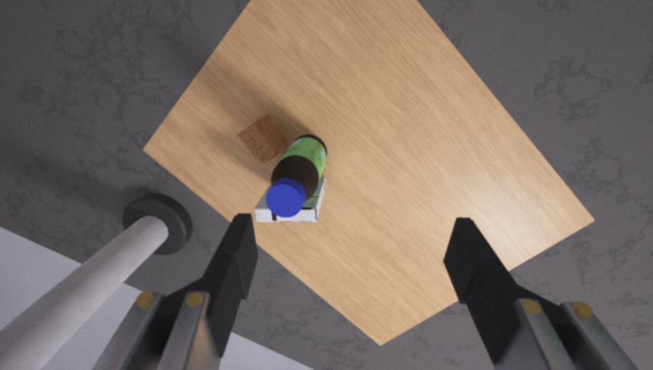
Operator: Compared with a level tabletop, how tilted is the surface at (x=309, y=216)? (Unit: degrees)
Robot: 0
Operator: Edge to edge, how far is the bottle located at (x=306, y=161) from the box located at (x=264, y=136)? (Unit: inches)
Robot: 0.2
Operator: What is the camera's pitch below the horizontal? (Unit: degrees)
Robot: 66
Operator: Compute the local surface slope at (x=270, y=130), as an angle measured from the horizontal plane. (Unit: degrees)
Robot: 90
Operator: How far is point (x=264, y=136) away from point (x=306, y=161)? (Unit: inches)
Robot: 2.4
